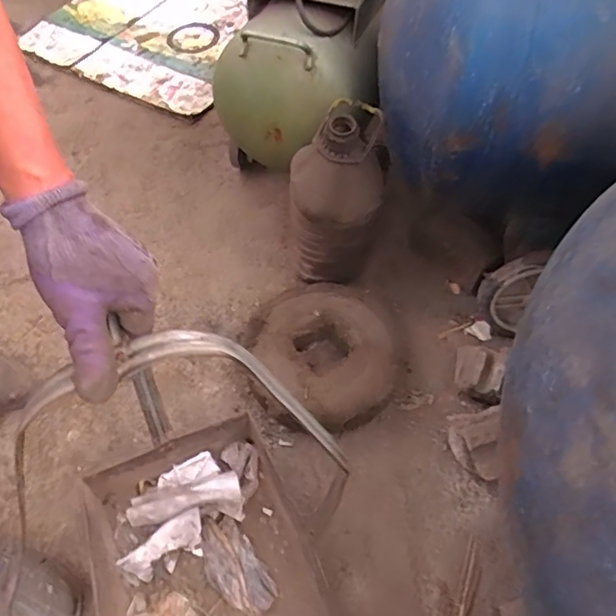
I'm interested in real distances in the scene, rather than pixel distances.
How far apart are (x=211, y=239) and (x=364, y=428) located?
505mm

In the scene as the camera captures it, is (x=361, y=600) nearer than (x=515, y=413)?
No

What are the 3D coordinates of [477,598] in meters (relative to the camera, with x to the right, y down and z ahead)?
(0.215, 0.373, 0.737)

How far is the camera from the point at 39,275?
333mm

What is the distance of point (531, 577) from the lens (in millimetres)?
442

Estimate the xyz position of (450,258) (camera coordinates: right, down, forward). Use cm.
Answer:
(25.4, -9.1, 101.3)

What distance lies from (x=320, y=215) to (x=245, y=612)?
549 mm

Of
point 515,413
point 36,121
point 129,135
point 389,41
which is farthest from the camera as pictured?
point 129,135

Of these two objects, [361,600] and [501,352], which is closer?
[361,600]

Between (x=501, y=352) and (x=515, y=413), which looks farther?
(x=501, y=352)

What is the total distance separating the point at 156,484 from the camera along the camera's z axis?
763mm

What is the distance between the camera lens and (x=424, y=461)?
83.8 centimetres

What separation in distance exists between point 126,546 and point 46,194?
21.33 inches

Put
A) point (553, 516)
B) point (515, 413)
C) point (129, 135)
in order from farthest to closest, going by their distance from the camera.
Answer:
1. point (129, 135)
2. point (515, 413)
3. point (553, 516)

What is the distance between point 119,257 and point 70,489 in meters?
0.58

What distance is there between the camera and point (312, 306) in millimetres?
926

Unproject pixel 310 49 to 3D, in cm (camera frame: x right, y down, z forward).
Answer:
(0.2, -38.7, 80.5)

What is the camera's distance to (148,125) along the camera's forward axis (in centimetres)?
132.1

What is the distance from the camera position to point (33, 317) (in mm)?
967

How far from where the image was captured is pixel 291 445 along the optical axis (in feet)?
2.75

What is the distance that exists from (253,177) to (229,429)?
24.76 inches

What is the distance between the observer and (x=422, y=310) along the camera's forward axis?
1.00 meters

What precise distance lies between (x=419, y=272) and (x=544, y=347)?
591mm
